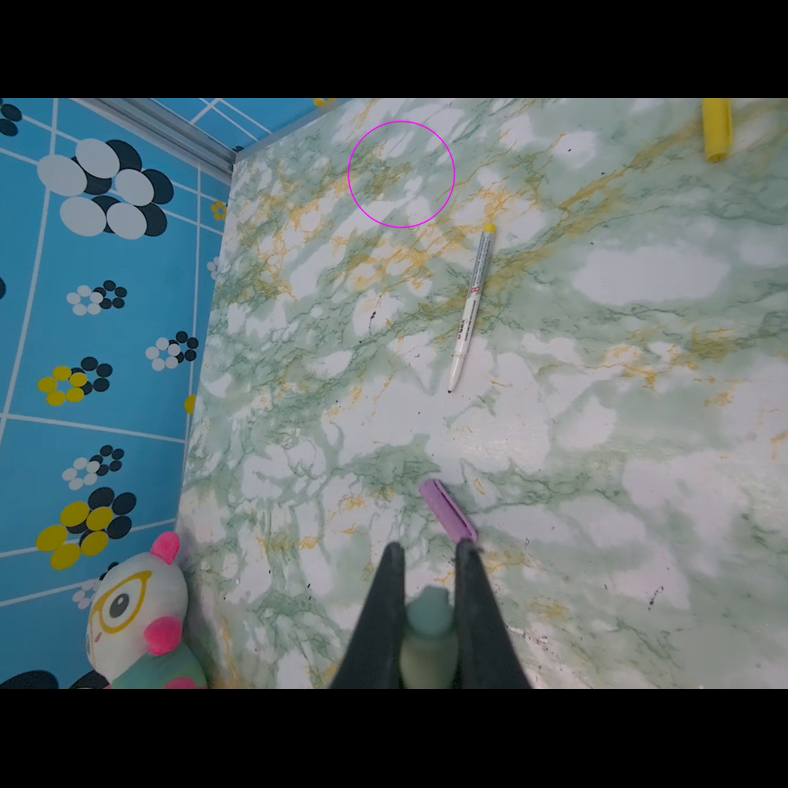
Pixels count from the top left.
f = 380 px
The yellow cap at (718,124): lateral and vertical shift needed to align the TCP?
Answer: Move 177 millimeters to the right and 93 millimeters up.
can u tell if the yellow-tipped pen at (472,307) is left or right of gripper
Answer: For the yellow-tipped pen at (472,307), it's right.
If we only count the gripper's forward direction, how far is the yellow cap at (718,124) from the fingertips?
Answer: The yellow cap at (718,124) is 195 millimeters ahead.
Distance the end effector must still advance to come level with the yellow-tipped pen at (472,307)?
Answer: I'd say 220 millimeters.
